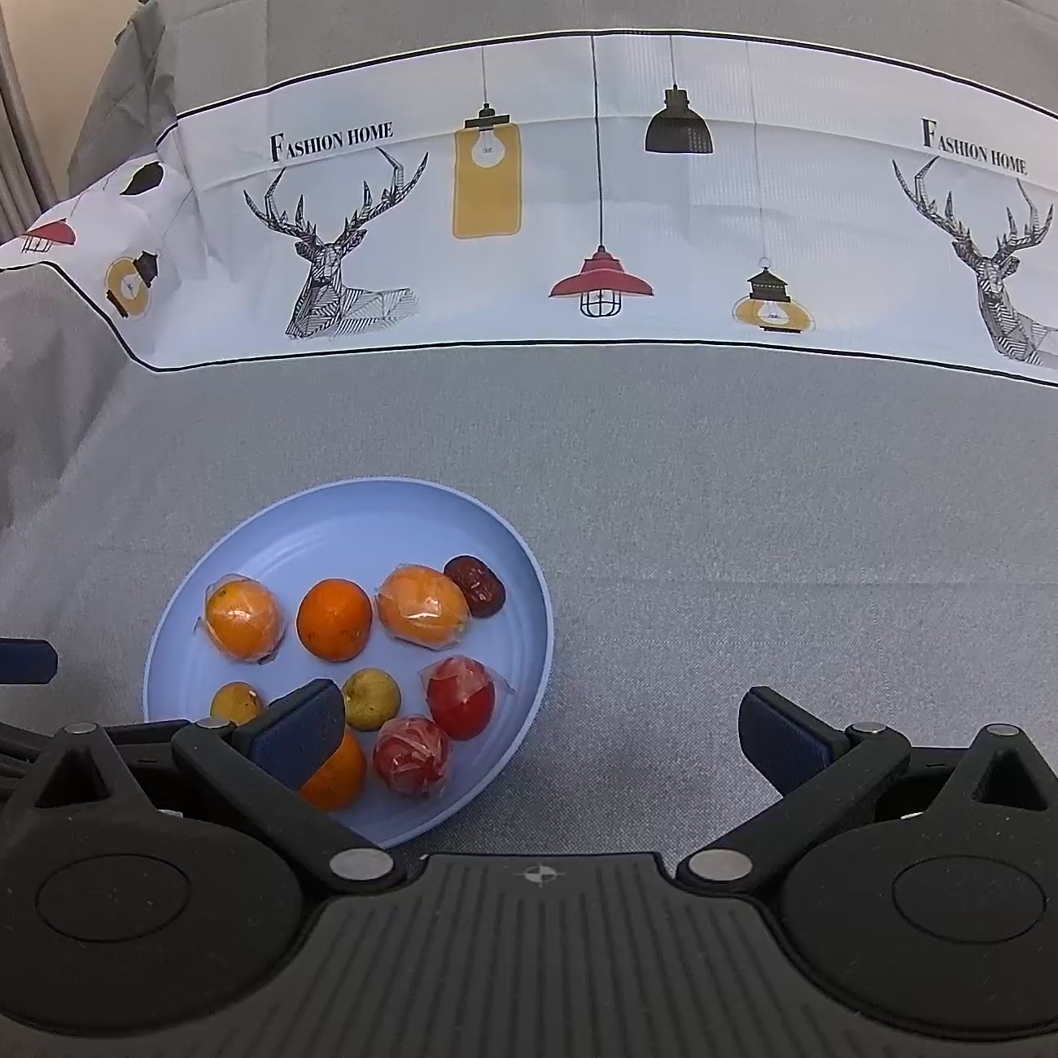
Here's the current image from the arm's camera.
Is the red fruit at (459, 684) too wide for fingers limited to a 1 cm opening?
A. No
B. Yes

B

which direction does the orange fruit at (333, 622) have to move sideways to be centered in the pic?
A. right
B. left

A

To place the light blue plate at (355, 531) at the horizontal centre of the image, should we move it left or right?
A. left
B. right

B

How far should the red fruit at (459, 684) move left/right, up/down and forward/back, in the camera's frame, to reach where the orange fruit at (333, 622) is?
A. right 6 cm, up 2 cm, forward 2 cm
B. right 6 cm, down 2 cm, forward 2 cm
C. left 6 cm, up 2 cm, forward 2 cm
D. left 6 cm, down 2 cm, forward 2 cm

C

